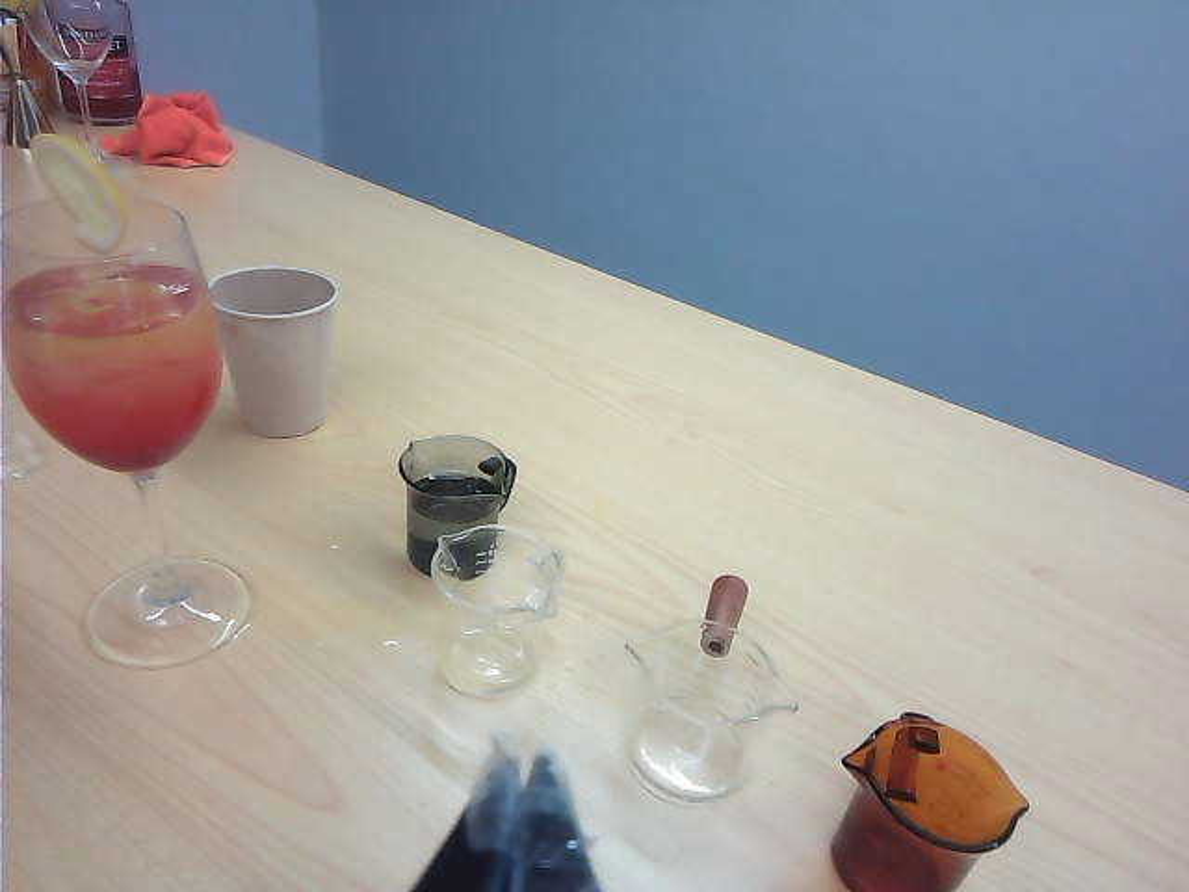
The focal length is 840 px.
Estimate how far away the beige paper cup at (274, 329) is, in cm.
55.2
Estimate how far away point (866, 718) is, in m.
0.431
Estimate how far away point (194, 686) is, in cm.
39.3
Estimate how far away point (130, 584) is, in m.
0.436
